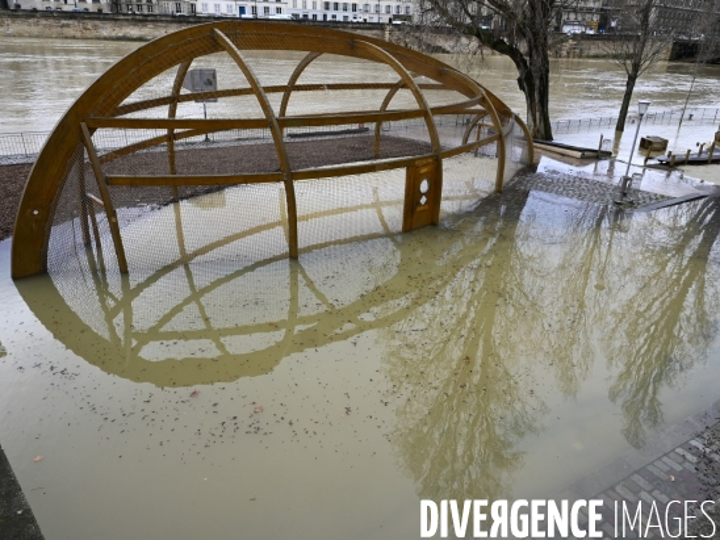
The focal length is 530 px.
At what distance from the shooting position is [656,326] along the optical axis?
29.5 ft

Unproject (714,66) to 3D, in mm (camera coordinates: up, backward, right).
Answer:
(28597, -73378, 49739)

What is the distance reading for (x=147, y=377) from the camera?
7425 mm

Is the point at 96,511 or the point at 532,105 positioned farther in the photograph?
the point at 532,105

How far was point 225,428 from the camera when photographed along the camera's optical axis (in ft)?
21.2

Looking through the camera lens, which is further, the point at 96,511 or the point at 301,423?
the point at 301,423

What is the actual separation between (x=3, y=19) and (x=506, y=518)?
71.9 metres

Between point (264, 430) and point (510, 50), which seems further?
point (510, 50)

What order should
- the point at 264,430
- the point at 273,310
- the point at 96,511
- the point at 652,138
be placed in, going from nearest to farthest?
the point at 96,511
the point at 264,430
the point at 273,310
the point at 652,138

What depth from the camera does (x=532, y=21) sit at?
20665mm

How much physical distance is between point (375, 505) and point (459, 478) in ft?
3.36

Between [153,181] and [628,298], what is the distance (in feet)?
29.6

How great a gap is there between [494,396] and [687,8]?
42.6 meters

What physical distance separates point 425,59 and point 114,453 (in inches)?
482

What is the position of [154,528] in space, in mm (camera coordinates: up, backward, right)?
(-2527, -5183, -2006)

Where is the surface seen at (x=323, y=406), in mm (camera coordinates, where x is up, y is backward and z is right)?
(-1782, -6891, -469)

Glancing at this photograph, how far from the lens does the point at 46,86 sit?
33459mm

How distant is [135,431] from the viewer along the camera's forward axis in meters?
6.41

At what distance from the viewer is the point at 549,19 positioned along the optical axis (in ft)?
67.8

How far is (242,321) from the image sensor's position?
29.1 ft

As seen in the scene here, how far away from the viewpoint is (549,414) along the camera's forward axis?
22.4ft

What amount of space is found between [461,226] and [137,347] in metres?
8.15

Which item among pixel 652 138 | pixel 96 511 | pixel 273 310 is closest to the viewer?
pixel 96 511
